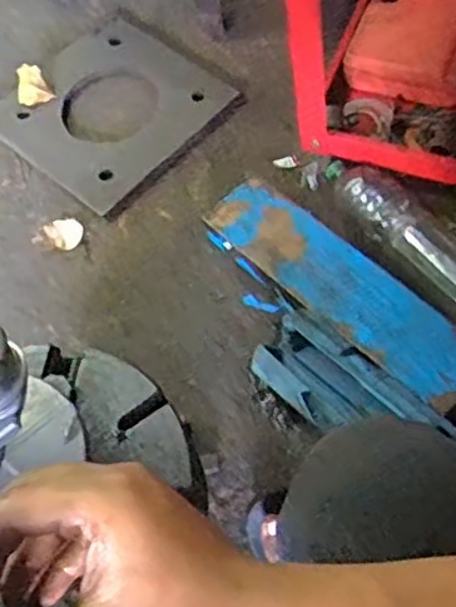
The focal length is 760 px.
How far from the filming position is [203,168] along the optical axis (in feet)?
3.744

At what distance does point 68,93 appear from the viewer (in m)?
1.243

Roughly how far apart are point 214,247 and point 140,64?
0.376 metres

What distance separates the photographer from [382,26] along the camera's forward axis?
108.4cm

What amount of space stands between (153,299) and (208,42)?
49.8 cm

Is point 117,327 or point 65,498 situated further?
point 117,327

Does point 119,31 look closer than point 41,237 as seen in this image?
No

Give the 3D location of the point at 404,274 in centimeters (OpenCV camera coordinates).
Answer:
(23.2, -3.9, 99.3)

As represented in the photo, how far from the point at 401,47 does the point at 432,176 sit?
0.631 ft

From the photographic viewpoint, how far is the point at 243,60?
4.087ft

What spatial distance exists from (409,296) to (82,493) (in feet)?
2.332

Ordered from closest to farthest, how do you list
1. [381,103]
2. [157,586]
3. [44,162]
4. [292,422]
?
[157,586] → [292,422] → [381,103] → [44,162]

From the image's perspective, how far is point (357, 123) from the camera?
1093 millimetres

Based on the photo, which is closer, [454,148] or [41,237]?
[454,148]

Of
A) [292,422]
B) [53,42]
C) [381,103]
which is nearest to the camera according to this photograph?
[292,422]

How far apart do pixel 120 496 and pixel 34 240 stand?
837 mm

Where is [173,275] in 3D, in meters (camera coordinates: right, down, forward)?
(-0.075, -0.039, 1.069)

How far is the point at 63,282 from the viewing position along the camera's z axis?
1.074 metres

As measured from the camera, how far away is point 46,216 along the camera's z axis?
1122mm

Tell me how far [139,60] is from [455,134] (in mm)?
529

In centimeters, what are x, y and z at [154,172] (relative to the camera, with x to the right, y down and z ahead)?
(-10.5, -19.0, 112.4)

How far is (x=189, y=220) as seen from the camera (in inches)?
43.71

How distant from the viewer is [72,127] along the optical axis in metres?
1.205
